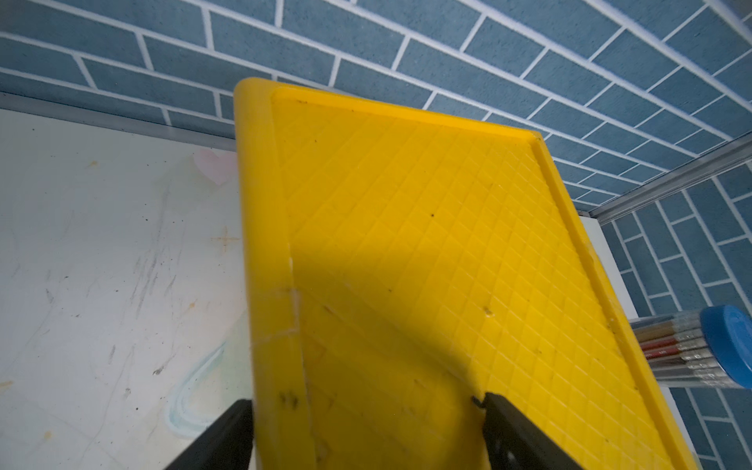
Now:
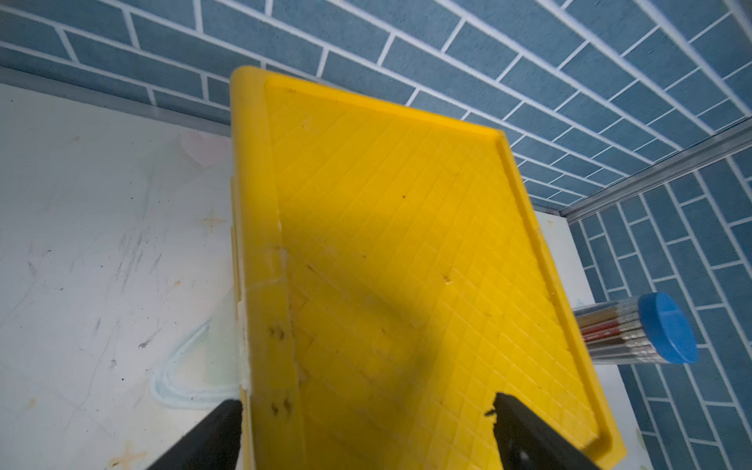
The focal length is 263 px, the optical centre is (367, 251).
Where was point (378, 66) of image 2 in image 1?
[393, 71]
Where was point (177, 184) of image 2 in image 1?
[191, 203]
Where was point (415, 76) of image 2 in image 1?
[432, 79]
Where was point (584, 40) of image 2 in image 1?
[620, 27]
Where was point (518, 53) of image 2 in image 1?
[545, 46]
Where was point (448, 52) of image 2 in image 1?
[467, 51]
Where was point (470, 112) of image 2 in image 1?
[491, 113]
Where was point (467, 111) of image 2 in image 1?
[488, 111]
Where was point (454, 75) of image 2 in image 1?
[474, 75]
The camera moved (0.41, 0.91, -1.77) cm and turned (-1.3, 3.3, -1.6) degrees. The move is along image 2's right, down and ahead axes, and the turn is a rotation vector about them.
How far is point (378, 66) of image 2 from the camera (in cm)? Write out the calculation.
In image 1: (393, 71)
Lens distortion: small, but non-square pixels can throw off triangulation
Depth by eye ≈ 31.5 cm
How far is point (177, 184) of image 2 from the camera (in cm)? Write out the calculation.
In image 1: (191, 203)
Lens distortion: small
With the camera's turn undone = (191, 203) rotated by (1.3, -3.3, 1.6) degrees = (169, 189)
Disparity in x = 169 - 177 = -8 px, too small to triangulate
Depth by eye ≈ 30.3 cm
